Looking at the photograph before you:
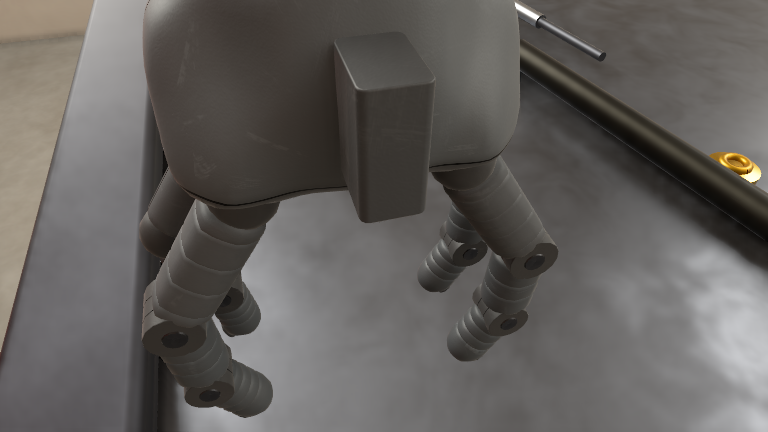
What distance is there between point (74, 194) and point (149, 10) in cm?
30.5

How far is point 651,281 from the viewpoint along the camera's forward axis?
0.367m

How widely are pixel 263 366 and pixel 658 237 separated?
0.291 metres

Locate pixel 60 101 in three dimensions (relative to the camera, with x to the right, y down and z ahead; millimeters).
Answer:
(-1178, -417, 1987)

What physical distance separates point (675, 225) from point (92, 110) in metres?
0.471

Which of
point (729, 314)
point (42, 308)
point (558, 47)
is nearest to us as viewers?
point (42, 308)

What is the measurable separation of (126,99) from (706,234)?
18.67 inches

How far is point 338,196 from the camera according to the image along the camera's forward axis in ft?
1.406

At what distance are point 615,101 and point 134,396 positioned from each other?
0.434 m

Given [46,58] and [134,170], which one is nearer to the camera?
[134,170]

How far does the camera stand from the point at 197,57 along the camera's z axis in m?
0.113

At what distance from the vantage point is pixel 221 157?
117 mm

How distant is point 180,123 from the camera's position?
118mm

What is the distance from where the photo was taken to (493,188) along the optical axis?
0.496 feet

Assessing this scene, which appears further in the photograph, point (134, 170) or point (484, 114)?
point (134, 170)

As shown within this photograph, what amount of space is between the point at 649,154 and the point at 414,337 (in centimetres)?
26.5

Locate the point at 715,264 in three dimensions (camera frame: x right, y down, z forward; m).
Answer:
(0.230, 0.034, 0.379)

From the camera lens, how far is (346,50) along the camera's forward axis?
10.1cm

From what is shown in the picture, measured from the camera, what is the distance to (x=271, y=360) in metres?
0.321

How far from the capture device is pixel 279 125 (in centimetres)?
11.4

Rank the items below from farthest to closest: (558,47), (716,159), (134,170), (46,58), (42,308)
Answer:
1. (46,58)
2. (558,47)
3. (716,159)
4. (134,170)
5. (42,308)

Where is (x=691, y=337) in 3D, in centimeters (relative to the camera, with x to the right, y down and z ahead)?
(18.9, 7.5, 33.5)

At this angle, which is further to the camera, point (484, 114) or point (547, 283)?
point (547, 283)
